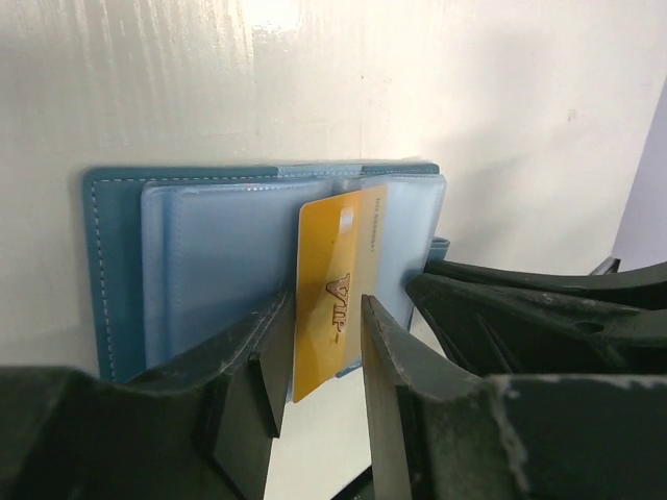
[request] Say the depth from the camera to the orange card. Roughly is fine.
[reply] About 7 in.
